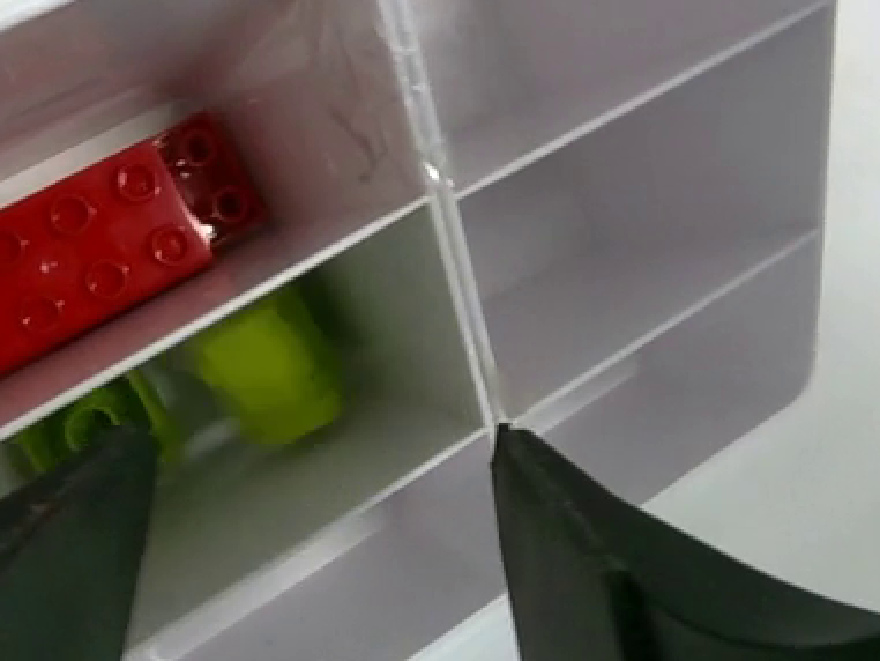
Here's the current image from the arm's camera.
(1) If a push sent the lime-green lego near column 266, row 357 sliding toward the red lego near column 31, row 276, which direction would it head from the camera's viewpoint, right or left?
[1] right
[2] left
Solution: [2] left
(2) Which way would a fan aimed from the red lego near column 31, row 276 at the lime-green lego near column 266, row 357 push the air, right or left as seen by the camera?
[1] left
[2] right
Solution: [2] right
